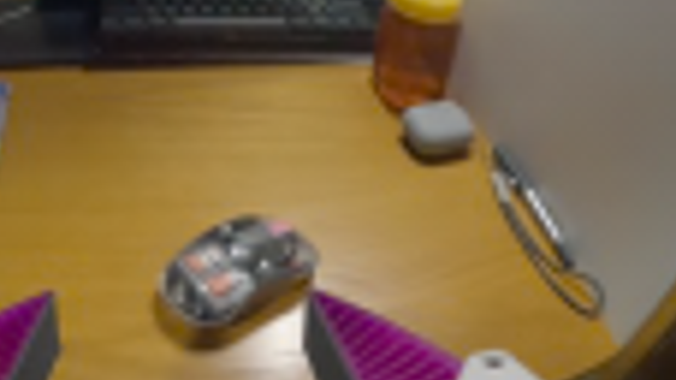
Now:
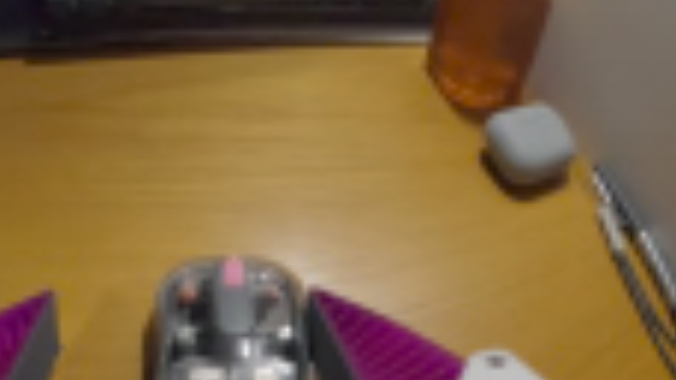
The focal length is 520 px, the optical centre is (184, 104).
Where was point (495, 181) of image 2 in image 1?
[409, 153]
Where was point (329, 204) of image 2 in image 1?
[287, 160]
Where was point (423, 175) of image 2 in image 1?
[356, 146]
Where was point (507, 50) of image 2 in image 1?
[428, 65]
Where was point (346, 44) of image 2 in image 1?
[314, 64]
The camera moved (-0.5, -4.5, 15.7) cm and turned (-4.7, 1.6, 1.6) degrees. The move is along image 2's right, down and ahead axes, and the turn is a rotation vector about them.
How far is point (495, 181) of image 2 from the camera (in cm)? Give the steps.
Match in image 1: (409, 153)
Lens distortion: too large to triangulate
Depth by eye ≈ 27.8 cm
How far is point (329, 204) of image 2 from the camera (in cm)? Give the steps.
Match in image 1: (287, 160)
Lens distortion: small
Without the rotation = (287, 160) rotated by (4.7, -1.6, -1.6) degrees = (272, 114)
Shift in y = 114 - 204 = -90 px
Pixels from centre = 114 - 104 = 10 px
Depth = (focal length · move down - pixels from centre · move ahead) / shift = (520 · (-4.5) - 10 · 15.7) / (-90) = (-2340 - 157) / (-90) = -2497 / (-90) = 27.7 cm
